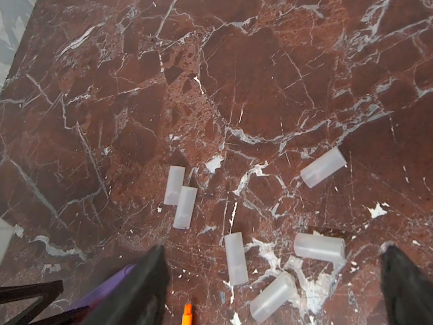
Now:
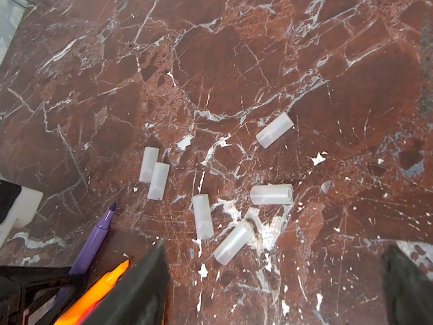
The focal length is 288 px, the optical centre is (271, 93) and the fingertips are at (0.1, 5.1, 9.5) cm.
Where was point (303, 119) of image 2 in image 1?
[358, 157]
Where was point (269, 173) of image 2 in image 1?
[314, 218]
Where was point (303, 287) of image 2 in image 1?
out of view
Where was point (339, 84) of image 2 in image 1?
[406, 118]
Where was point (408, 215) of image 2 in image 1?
out of view
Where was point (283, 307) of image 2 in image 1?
out of view
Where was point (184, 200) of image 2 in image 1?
[213, 232]
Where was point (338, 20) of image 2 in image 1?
[406, 34]
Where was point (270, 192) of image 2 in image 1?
[318, 246]
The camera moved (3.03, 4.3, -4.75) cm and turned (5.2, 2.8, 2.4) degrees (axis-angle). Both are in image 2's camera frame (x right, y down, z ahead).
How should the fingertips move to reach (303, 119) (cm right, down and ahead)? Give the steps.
Same point in image 1: (358, 157)
Lens distortion: small
Without the rotation = (358, 157) rotated by (-5.2, -2.8, -2.4) degrees = (348, 180)
Disparity in y = 180 - 119 = 61 px
Pixels from centre = 180 - 93 = 87 px
Depth = (focal length * move down - pixels from centre * move ahead) / disparity = (288 * 4.3 - 87 * (-4.75)) / 61 = (1238.4 - (-413.25)) / 61 = 1651.65 / 61 = 27.1 cm
Right of the camera = (x - centre x) * depth / focal length = (303 - 271) * 27.1 / 288 = 3.0 cm
Down from the camera = (y - centre y) * depth / focal length = (119 - 93) * 27.1 / 288 = 2.4 cm
From the fingertips = (right, down, depth) - fingertips = (3.0, 2.4, 27.1) - (0.1, 5.1, 9.5) = (2.9, -2.7, 17.6) cm
Between the fingers? no
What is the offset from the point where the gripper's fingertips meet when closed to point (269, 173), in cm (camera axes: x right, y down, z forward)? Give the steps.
Same point in image 1: (314, 218)
Lens distortion: small
Without the rotation = (314, 218) rotated by (-5.2, -2.8, -2.4) degrees = (307, 248)
Disparity in y = 248 - 173 = 75 px
Pixels from centre = 248 - 93 = 155 px
Depth = (focal length * move down - pixels from centre * move ahead) / disparity = (288 * 4.3 - 155 * (-4.75)) / 75 = (1238.4 - (-736.25)) / 75 = 1974.65 / 75 = 26.3 cm
Right of the camera ≈ -0.2 cm
Down from the camera ≈ 6.9 cm
From the fingertips = (right, down, depth) - fingertips = (-0.2, 6.9, 26.3) - (0.1, 5.1, 9.5) = (-0.3, 1.8, 16.8) cm
Between the fingers? no
